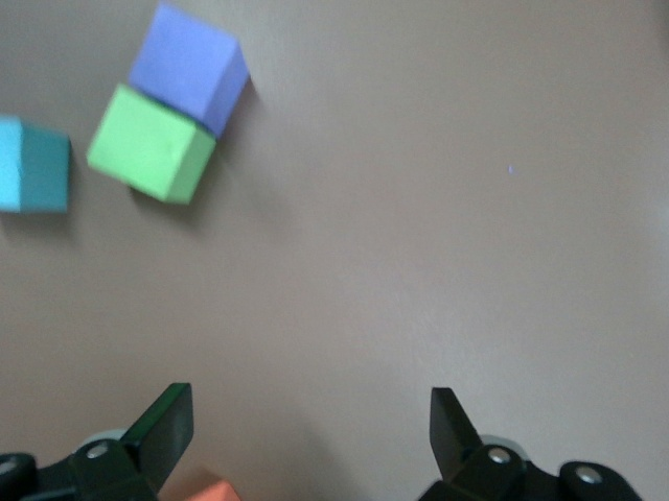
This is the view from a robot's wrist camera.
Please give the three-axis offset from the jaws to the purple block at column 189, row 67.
3.8 inches to the left, then 7.3 inches up, then 5.5 inches forward
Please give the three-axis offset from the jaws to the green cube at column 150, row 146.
4.9 inches to the left, then 5.1 inches up, then 5.4 inches forward
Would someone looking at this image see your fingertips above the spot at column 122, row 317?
no
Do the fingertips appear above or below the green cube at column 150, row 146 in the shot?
below
